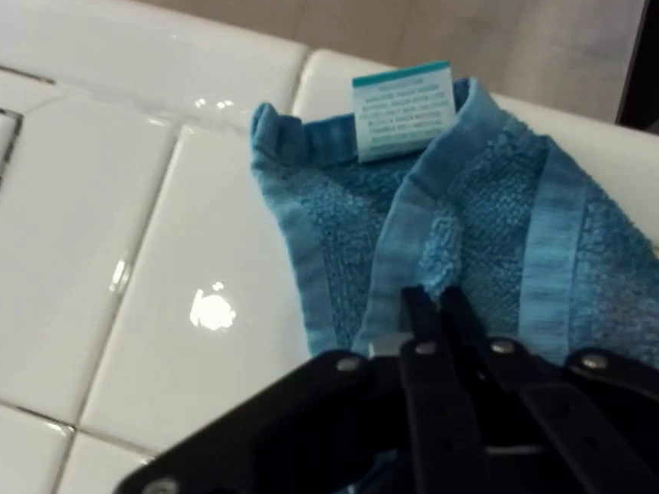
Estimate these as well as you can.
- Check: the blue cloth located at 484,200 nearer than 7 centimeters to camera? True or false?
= false
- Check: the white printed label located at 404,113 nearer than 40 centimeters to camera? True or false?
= true
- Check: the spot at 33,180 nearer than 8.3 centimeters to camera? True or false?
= false
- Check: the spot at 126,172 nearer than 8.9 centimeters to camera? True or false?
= false
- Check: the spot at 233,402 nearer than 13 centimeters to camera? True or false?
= false
